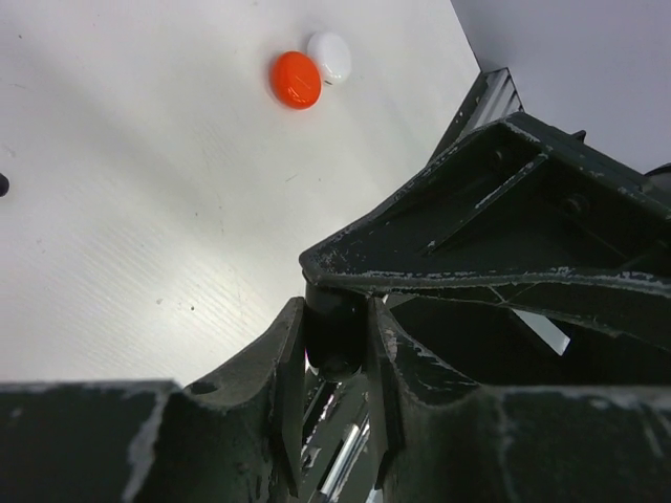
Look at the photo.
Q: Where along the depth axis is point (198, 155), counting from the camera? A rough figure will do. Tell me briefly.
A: 31 centimeters, roughly.
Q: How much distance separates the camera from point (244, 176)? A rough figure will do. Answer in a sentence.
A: It's roughly 34 centimeters from the lens.
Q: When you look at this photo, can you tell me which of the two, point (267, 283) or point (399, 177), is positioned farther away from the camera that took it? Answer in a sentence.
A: I think point (399, 177).
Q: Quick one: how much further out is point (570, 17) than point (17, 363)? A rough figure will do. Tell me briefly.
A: Estimated 32 centimeters.
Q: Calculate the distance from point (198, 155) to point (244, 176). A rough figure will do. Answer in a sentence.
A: I'd say 4 centimeters.
